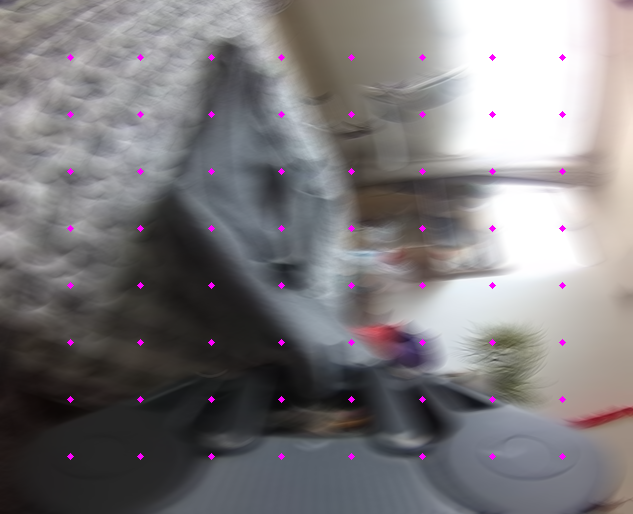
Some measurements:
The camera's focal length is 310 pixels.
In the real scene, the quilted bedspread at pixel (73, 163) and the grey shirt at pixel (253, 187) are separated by 18 cm, point to point.
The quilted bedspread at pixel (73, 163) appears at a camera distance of 12 cm.
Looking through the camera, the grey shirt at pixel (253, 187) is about 28 cm away.
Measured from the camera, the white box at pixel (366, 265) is 202 cm away.
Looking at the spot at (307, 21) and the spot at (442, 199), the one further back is the spot at (442, 199).
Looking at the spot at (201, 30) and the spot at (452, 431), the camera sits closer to the spot at (452, 431).
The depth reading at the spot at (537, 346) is 163 cm.
